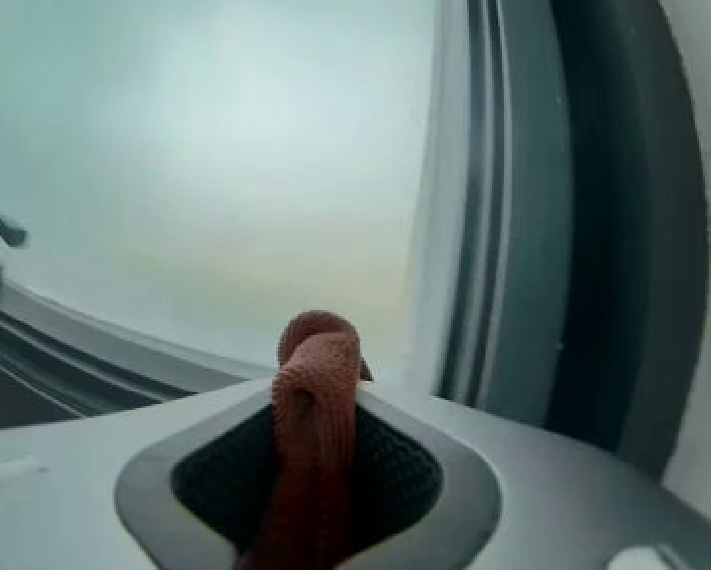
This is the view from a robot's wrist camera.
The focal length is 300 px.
Query: how far the spot at (286,296) from the cloth at (304,501)
A rough figure will do. Don't use digits.
Result: twelve centimetres
